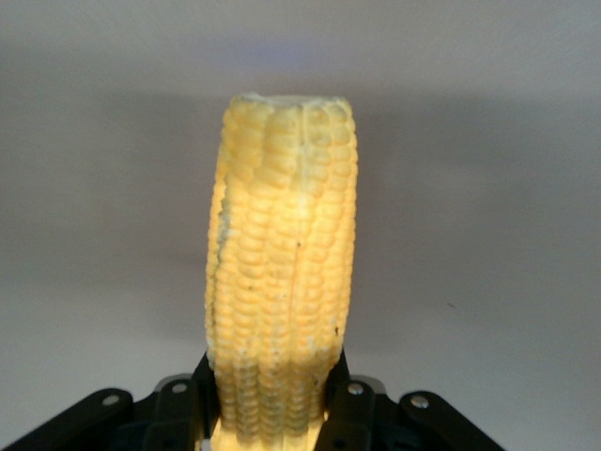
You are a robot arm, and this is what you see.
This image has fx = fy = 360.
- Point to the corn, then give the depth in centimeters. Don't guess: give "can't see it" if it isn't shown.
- [281, 245], 10.7cm
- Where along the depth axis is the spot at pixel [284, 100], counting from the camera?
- 10.8cm
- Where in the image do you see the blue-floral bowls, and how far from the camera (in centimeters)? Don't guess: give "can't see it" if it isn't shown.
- can't see it
